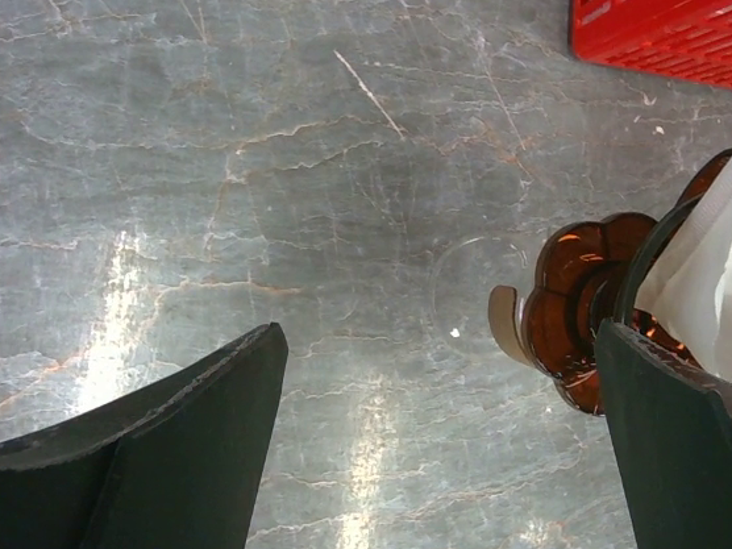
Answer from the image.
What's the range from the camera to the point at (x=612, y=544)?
420 mm
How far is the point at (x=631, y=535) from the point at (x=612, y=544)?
18 mm
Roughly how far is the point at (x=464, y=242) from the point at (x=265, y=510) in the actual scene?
210 mm
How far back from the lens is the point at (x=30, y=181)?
326 mm
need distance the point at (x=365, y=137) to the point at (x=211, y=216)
105 mm
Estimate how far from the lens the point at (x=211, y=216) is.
346 mm
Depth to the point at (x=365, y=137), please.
364 mm
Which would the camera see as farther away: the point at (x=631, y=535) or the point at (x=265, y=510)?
the point at (x=631, y=535)
